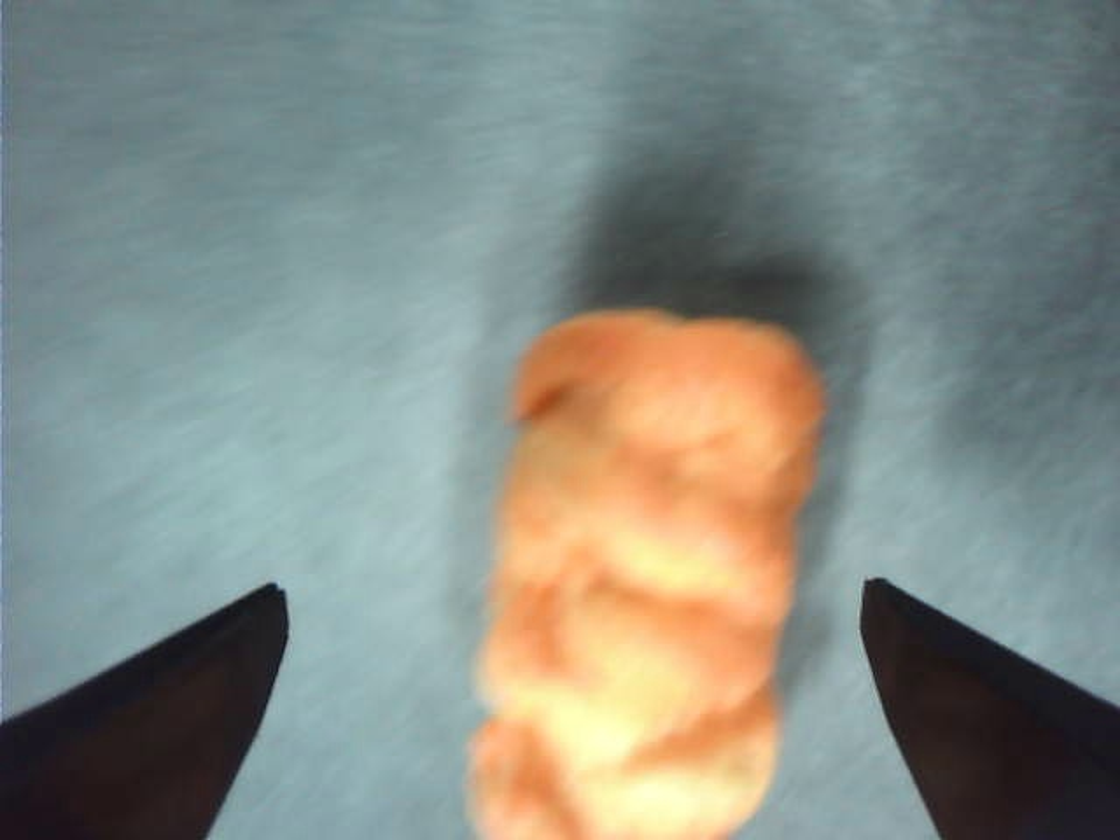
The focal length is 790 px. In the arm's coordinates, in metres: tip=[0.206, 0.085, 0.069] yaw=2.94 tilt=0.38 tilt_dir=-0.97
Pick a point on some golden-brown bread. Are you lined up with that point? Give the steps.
Golden-brown bread: at (648, 560)
Going straight down, the gripper lands at: (585, 600)
Offset right in the picture: about 0.010 m
Offset up in the picture: about 0.007 m
Picture right, in the arm's axes = (cos(yaw), sin(yaw)) = (cos(2.94), sin(2.94)) = (-0.980, 0.200)
Picture up, in the arm's axes = (-sin(yaw), cos(yaw)) = (-0.200, -0.980)
Move = offset right * picture right + offset up * picture up = 0.010 * (-0.980, 0.200) + 0.007 * (-0.200, -0.980) = (-0.011, -0.005) m
Target = tip + move = (0.206, 0.085) + (-0.011, -0.005) = (0.195, 0.080) m
Length of the move = sqrt((-0.011)^2 + (-0.005)^2) = 0.012 m
Lined up (within 0.02 m)? 0.012 < 0.02, so yes
